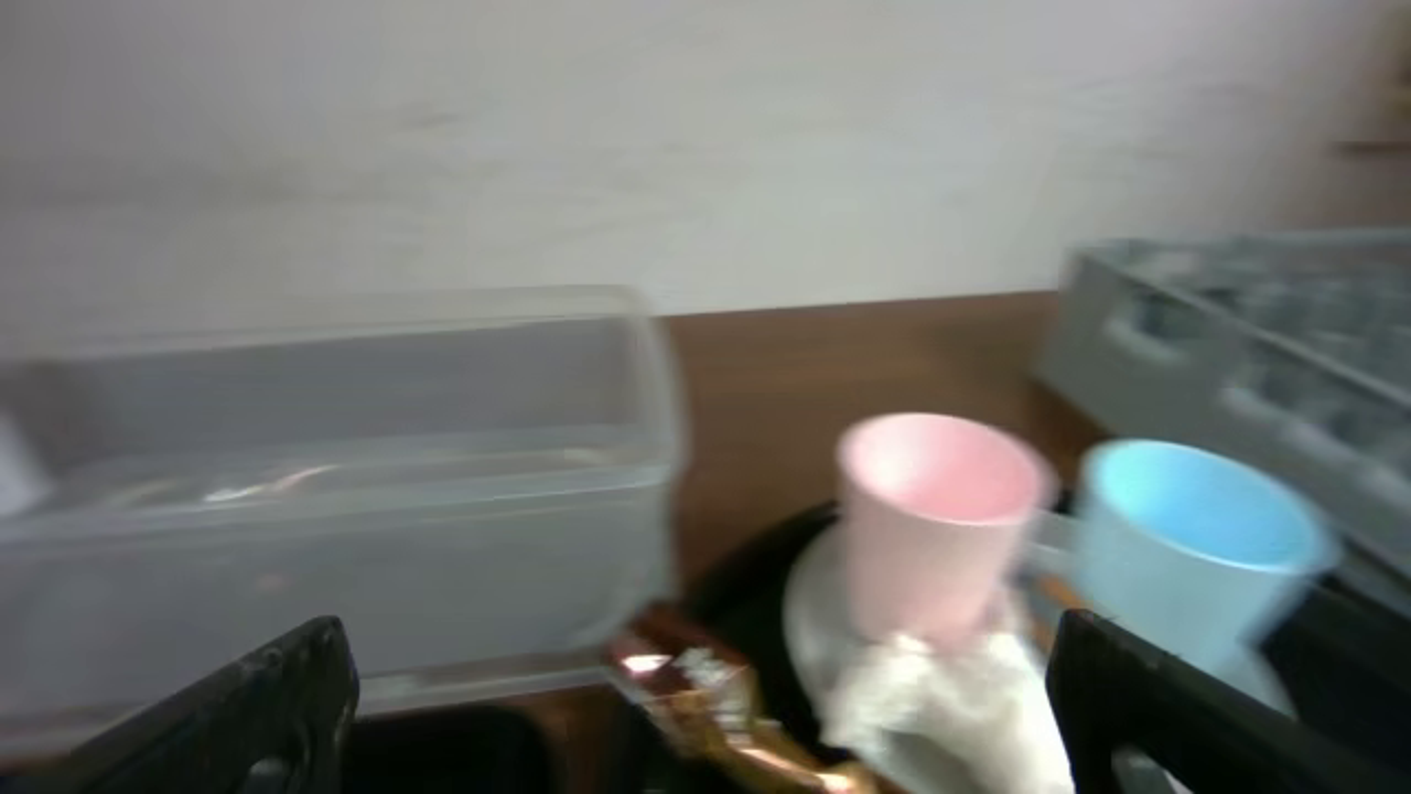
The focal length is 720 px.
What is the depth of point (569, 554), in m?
0.265
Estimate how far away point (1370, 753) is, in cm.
27.5
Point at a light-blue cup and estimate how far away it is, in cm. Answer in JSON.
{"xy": [1149, 572], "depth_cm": 26.0}
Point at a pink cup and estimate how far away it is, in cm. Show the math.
Position in the image: (949, 484)
Endpoints: (945, 415), (945, 647)
Span in pixels = 647 - 415 = 232 px
Real span ≈ 10.0 cm
Distance = focal length × real span / span in pixels = 720 × 10.0 / 232 = 31.0 cm
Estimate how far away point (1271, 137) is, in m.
0.703
